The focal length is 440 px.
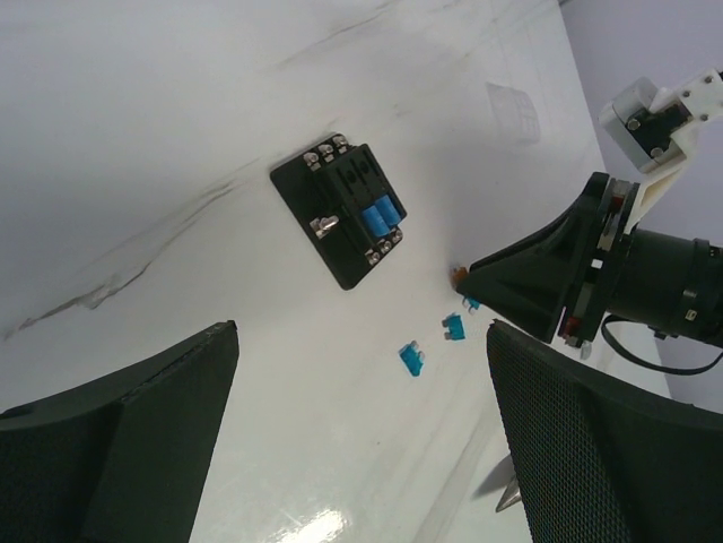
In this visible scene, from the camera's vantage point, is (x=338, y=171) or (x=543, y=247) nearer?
(x=338, y=171)

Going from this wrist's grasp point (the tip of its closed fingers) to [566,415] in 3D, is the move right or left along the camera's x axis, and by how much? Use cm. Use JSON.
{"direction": "right", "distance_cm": 4.9}

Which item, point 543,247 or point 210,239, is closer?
point 210,239

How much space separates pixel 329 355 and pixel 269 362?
3.9 centimetres

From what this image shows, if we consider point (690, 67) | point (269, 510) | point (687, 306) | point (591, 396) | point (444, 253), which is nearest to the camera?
point (591, 396)

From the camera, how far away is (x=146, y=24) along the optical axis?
8.66 inches

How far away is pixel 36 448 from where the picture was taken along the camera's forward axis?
60mm

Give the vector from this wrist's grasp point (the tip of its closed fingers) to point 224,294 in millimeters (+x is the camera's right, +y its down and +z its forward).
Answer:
(-61, -7, 68)

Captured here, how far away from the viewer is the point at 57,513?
0.219ft

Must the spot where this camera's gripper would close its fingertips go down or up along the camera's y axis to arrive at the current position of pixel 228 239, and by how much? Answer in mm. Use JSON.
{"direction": "up", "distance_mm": 35}

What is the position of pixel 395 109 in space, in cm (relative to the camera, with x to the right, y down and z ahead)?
(2.7, -12.8, 34.4)

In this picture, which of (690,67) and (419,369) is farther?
(690,67)

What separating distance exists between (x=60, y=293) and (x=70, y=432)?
13.0 centimetres

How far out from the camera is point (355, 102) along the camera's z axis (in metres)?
0.31

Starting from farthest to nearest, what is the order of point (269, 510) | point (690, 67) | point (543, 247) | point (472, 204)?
1. point (690, 67)
2. point (472, 204)
3. point (543, 247)
4. point (269, 510)

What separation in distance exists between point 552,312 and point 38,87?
30.0 cm

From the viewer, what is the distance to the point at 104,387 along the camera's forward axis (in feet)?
0.29

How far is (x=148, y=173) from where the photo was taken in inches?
8.08

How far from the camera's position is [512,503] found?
32.1 centimetres

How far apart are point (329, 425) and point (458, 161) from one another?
256 millimetres

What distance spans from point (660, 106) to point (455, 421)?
225mm

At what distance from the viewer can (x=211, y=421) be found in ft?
0.41

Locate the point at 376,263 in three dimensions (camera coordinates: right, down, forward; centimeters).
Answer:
(1.0, -0.7, 28.7)

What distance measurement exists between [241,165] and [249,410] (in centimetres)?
12.8

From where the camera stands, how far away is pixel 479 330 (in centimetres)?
35.6

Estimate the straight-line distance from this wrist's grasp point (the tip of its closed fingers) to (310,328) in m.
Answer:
0.10

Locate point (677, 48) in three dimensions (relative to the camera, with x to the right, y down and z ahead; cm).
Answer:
(46.6, -33.2, 64.6)
